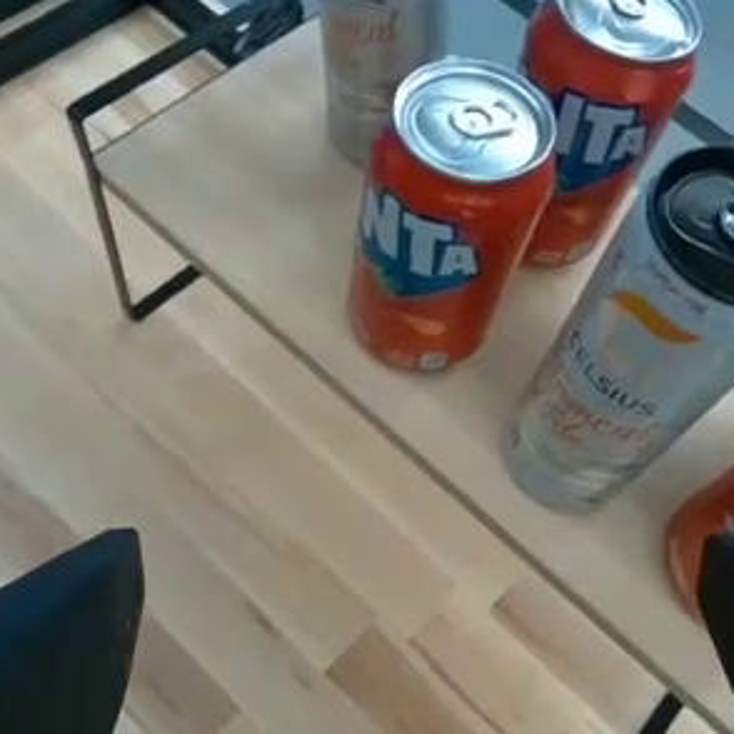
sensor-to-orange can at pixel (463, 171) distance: 258 millimeters
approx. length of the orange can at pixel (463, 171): 125 millimeters
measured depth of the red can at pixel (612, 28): 291 millimeters
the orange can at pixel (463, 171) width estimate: 60 millimeters
